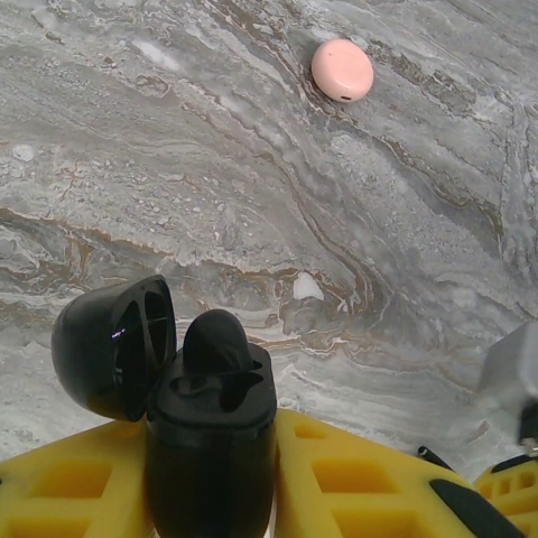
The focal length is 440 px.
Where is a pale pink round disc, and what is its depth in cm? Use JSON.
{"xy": [342, 70], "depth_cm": 31.9}
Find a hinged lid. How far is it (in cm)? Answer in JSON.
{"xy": [112, 350], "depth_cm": 6.4}
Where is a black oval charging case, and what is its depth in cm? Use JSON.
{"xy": [211, 420], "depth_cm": 6.1}
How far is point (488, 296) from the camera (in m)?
0.326
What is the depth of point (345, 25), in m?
0.369
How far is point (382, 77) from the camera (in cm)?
36.5
